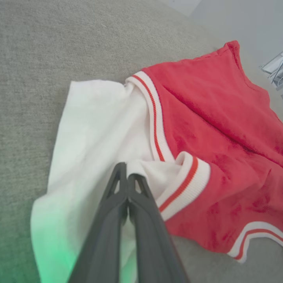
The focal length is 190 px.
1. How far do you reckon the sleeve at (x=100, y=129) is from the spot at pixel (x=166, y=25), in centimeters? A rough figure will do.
roughly 19 cm
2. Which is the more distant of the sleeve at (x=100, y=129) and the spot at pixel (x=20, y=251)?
the sleeve at (x=100, y=129)
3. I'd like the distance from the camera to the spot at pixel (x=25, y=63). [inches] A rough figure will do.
roughly 4 in
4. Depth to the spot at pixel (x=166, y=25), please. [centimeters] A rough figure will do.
roughly 23 cm
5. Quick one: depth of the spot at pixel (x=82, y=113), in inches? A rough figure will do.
roughly 4 in
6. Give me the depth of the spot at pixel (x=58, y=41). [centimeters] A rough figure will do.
roughly 13 cm
